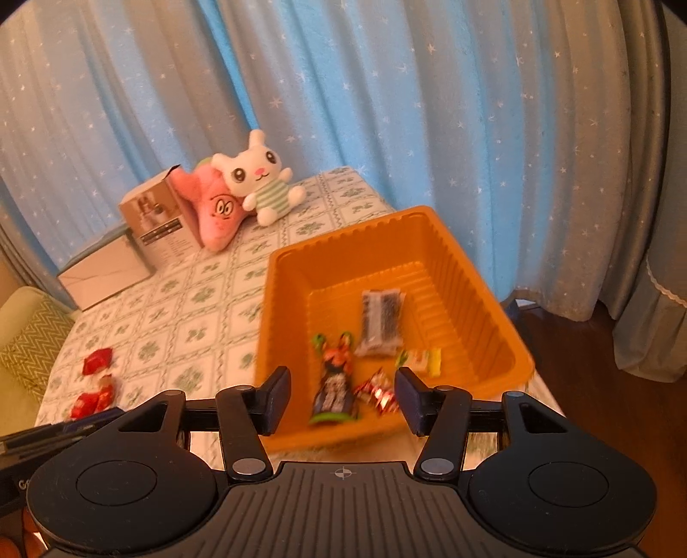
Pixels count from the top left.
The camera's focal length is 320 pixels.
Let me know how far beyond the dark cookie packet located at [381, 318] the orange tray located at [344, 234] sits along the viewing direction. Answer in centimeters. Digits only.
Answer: 7.0
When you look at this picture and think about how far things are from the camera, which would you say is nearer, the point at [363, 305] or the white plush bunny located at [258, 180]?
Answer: point at [363, 305]
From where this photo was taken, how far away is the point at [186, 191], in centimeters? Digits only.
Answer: 59.8
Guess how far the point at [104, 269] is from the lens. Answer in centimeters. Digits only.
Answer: 61.2
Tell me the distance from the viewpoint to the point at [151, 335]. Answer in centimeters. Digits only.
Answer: 47.9
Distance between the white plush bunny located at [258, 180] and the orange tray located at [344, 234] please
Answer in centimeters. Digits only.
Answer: 28.5
